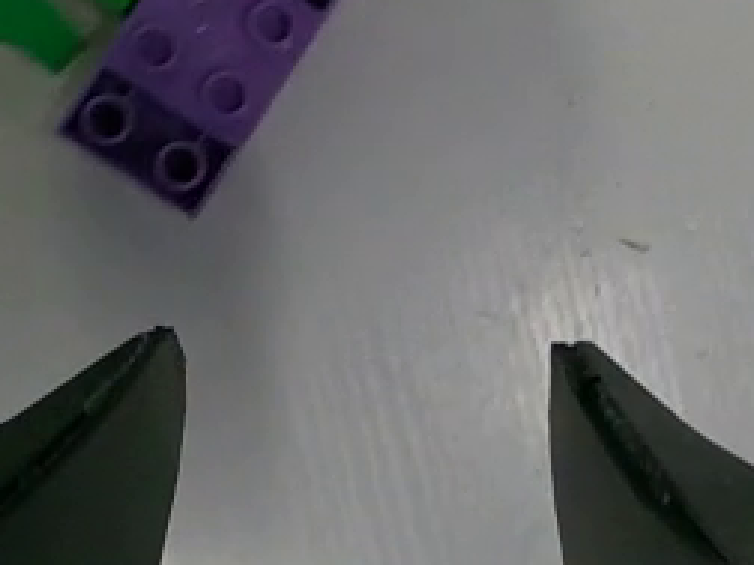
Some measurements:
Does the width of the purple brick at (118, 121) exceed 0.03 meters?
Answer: no
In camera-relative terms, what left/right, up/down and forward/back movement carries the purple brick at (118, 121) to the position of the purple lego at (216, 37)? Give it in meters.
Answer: right by 0.019 meters / up by 0.016 meters / forward by 0.001 meters
